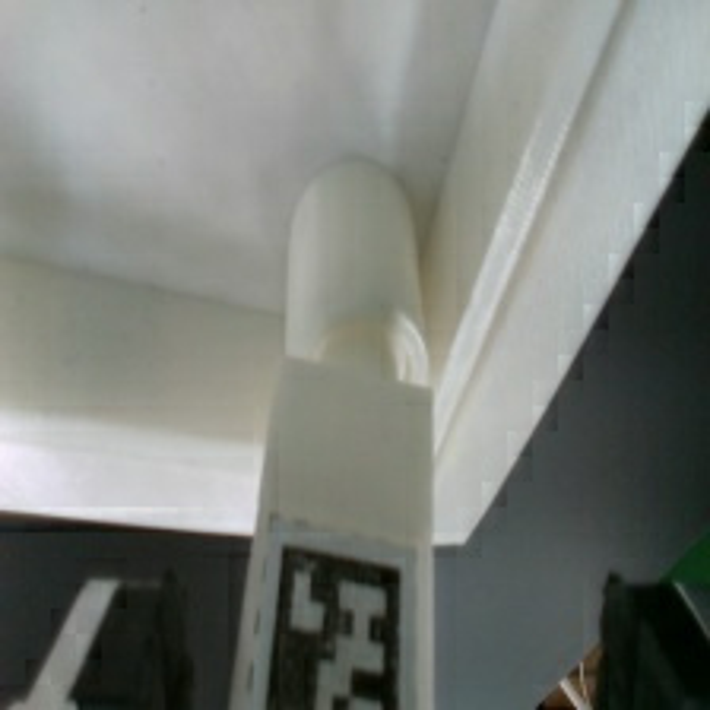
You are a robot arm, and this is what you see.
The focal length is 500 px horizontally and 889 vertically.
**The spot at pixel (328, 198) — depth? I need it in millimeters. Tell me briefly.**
It's about 115 mm away.

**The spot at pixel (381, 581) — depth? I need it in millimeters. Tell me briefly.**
It's about 84 mm away.

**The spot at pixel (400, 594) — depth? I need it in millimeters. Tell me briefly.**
It's about 83 mm away.

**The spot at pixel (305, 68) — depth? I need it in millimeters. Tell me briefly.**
It's about 106 mm away.

